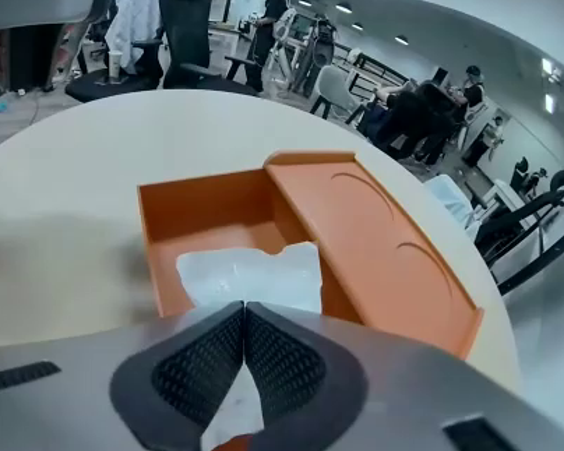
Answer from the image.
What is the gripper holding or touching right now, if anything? It seems to be holding or touching a thin white sheet-like item at the orange box.
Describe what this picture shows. A gripper reaches over a partly open orange box with a white item in it on a round table, with chairs and people in a large room behind.
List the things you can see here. There is an orange box with a sliding lid, a thin white item, a round pale table, a gripper, office chairs, ceiling lights and several people in the background.
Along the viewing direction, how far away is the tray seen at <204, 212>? Approx. 21.1cm
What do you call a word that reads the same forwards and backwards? A palindrome
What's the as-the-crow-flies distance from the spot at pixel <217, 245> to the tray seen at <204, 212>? Approx. 3.7cm
